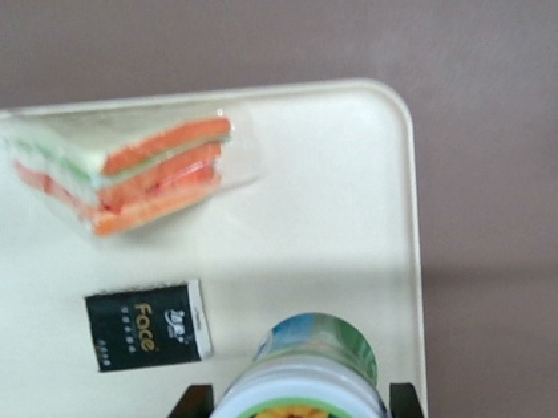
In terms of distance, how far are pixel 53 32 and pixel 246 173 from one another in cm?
16.5

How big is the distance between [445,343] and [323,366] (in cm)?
23.4

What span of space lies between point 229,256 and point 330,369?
0.755ft

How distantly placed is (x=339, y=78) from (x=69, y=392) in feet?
0.987

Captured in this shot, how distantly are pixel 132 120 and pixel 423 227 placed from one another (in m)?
0.199

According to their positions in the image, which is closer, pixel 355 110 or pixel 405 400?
pixel 405 400

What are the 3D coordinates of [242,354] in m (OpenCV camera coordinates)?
(-0.025, 0.105, 0.367)

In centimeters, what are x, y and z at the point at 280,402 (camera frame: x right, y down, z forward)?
(0.1, 5.0, 13.1)

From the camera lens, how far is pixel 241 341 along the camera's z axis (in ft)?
1.202

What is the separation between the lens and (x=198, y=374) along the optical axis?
0.374m

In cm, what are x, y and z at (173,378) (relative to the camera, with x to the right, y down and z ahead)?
(-7.6, 12.4, 37.8)

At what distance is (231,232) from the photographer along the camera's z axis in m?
0.361

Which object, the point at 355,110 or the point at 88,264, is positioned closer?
the point at 355,110

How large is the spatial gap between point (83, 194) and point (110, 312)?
10.8 centimetres

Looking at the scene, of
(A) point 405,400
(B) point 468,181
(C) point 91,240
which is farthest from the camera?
(C) point 91,240

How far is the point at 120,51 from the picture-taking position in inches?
14.44

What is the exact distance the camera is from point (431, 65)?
13.02 inches

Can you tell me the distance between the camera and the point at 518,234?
32.8 cm

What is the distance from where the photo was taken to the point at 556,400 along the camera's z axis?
33.2 centimetres

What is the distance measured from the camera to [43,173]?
0.313 meters

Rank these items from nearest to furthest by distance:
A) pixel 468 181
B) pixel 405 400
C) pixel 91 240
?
pixel 405 400 < pixel 468 181 < pixel 91 240

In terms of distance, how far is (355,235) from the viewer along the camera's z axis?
0.346 m
